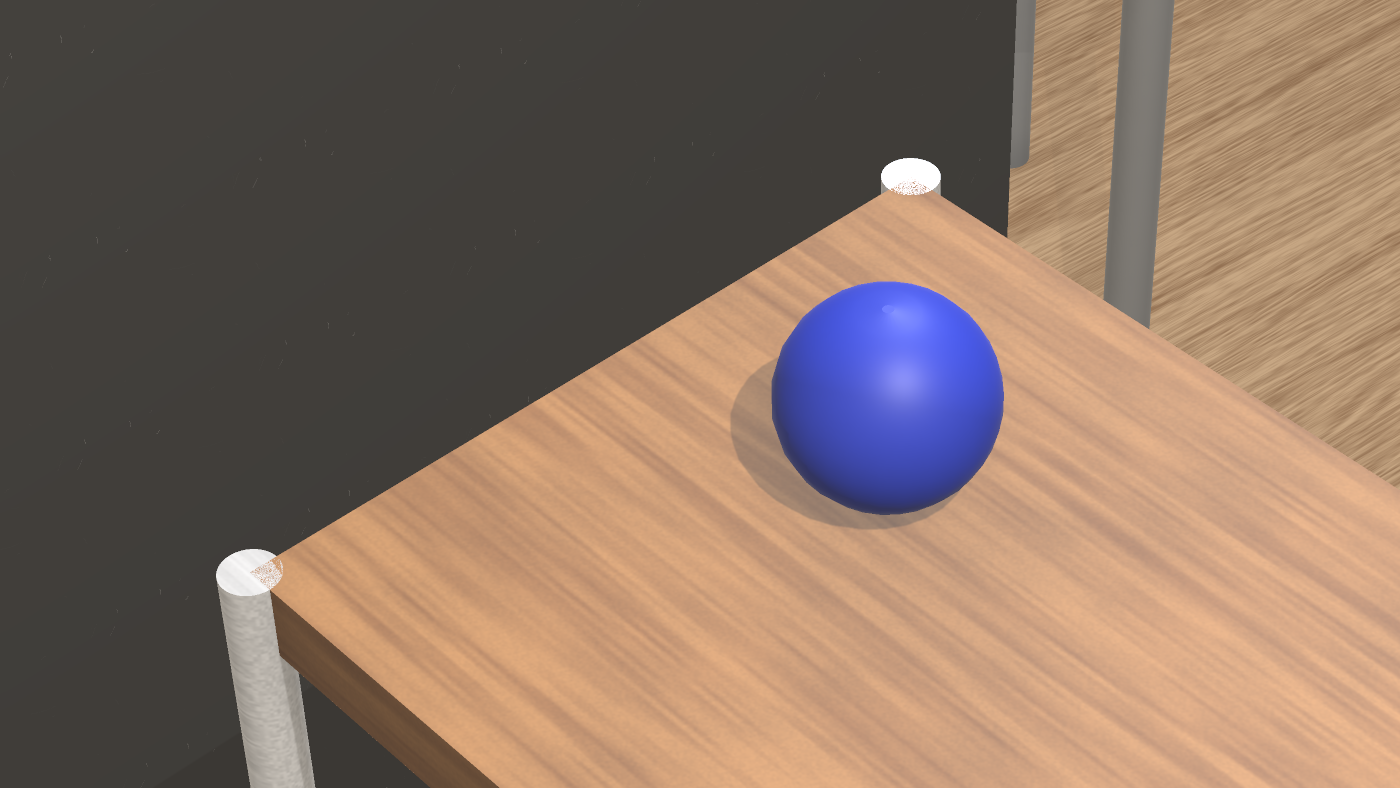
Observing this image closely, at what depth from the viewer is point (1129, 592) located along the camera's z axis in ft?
1.970

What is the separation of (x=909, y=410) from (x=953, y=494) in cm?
3.5

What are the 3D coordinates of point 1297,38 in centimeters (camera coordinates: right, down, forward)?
(43.2, -25.7, 257.3)

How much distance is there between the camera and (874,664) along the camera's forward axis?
59.0 cm

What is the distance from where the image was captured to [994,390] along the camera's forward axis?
1.966ft

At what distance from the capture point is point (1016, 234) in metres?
2.415

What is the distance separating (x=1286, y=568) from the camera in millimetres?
604

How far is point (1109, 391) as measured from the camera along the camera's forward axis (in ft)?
2.095

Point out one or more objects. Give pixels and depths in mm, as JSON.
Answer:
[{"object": "ball", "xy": [887, 398], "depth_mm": 589}]

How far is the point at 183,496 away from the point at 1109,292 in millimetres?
1236

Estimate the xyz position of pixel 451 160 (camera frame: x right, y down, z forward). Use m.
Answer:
(-0.061, -0.058, 0.877)

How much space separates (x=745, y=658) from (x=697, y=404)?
0.209 feet

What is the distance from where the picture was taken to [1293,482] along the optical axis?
2.033 feet

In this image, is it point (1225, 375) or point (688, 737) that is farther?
point (1225, 375)

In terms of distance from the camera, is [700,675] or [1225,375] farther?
[1225,375]

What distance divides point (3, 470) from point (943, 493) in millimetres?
312

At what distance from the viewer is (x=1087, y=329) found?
651mm

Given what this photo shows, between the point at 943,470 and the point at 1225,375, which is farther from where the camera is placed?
the point at 1225,375
